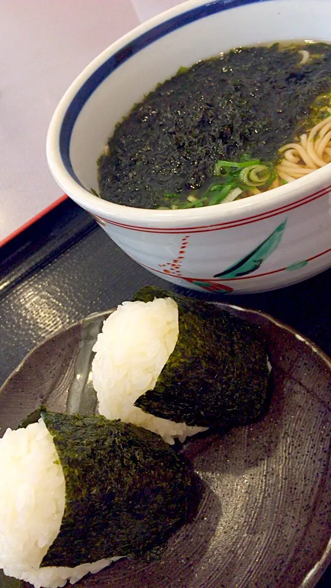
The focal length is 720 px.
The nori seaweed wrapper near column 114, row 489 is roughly 6.3 centimetres across.
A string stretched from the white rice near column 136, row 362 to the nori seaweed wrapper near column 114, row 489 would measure 5.9 centimetres.
